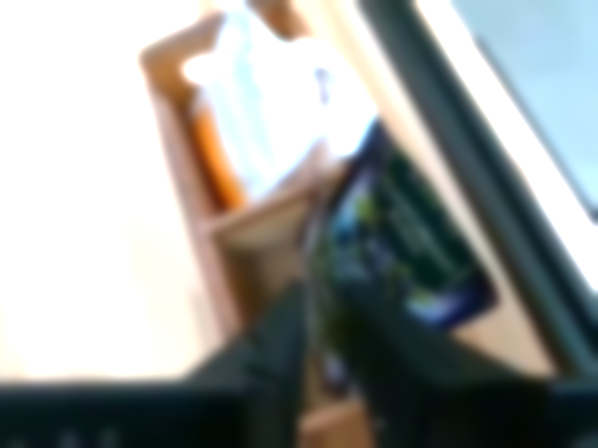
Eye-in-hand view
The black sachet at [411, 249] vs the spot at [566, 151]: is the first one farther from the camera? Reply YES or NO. NO
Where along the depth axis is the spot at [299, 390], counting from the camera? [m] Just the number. 0.077
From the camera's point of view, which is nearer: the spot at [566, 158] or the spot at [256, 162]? spot at [256, 162]
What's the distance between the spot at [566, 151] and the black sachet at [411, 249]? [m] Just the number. 1.152
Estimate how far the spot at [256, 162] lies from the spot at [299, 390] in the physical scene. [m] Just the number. 0.103
